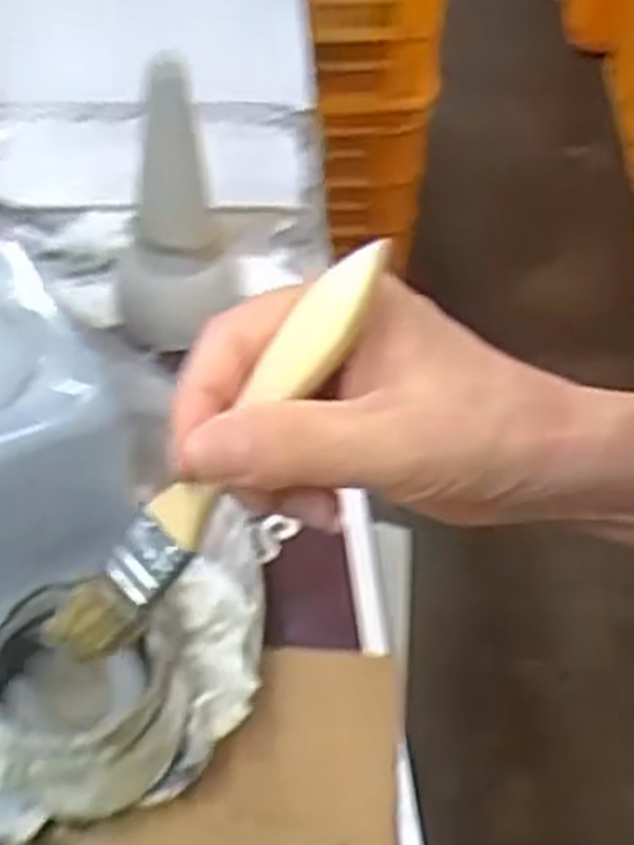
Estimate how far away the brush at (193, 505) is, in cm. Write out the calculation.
Edges: (389, 243), (68, 654)
Physical size across the line of sight: about 14.5 cm
Size in the image = sqrt((389 - 68)^2 + (654 - 243)^2) = 521 px
Focal length: about 1060 px
Distance from the camera = focal length * physical size / size in the image = 1060 * 14.5 / 521 = 29.5 cm
